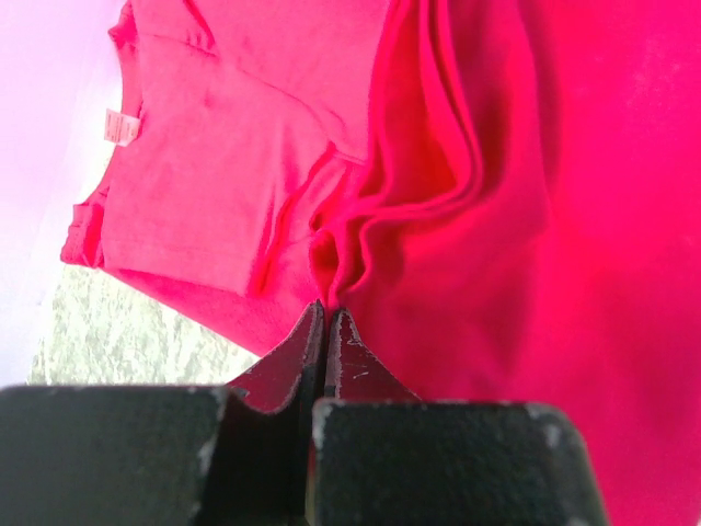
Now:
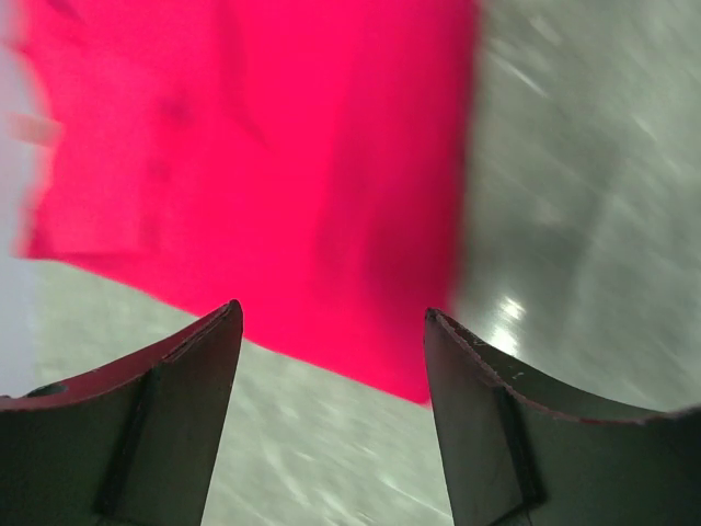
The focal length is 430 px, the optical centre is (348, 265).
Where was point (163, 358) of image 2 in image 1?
on the gripper
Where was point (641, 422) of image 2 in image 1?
on the gripper
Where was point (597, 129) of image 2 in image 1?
out of view
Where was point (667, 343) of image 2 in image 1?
out of view
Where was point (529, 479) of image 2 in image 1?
on the gripper
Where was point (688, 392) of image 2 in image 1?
out of view
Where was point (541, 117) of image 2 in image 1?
out of view
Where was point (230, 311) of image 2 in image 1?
on the gripper
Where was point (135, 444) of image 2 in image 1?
on the gripper
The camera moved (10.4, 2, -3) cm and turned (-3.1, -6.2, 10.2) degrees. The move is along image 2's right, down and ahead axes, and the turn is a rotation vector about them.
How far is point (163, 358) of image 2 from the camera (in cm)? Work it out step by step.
Match in image 1: it moves with the camera, so can't triangulate
Depth: about 9.5 cm
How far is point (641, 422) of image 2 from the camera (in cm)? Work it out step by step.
Match in image 1: it moves with the camera, so can't triangulate
Depth: about 4.2 cm
